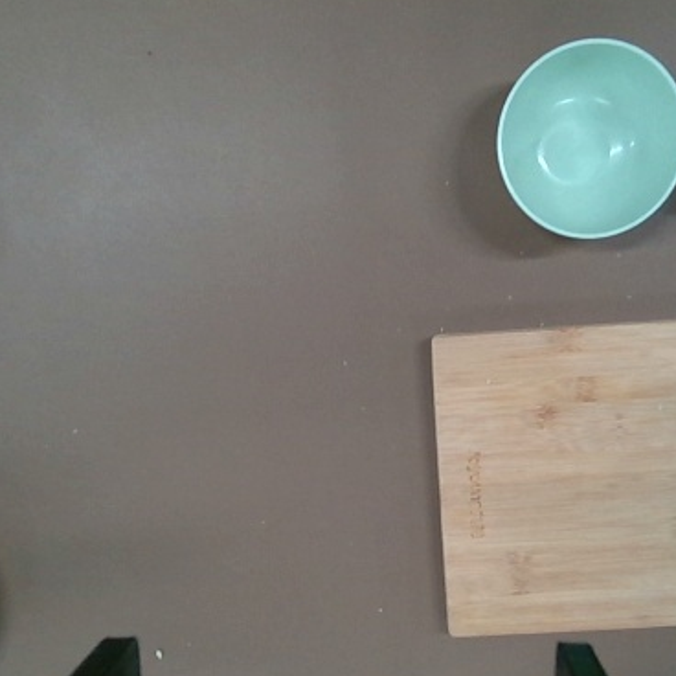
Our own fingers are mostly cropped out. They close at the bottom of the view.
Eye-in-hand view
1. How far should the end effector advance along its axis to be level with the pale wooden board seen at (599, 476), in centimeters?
35.9 cm
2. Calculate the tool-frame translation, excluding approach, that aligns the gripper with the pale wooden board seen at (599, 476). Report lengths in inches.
Right by 6.3 in / down by 1.5 in
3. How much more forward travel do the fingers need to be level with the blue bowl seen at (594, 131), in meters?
0.336 m
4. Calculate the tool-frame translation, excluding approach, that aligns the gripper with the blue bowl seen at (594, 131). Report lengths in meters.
Right by 0.144 m / up by 0.204 m
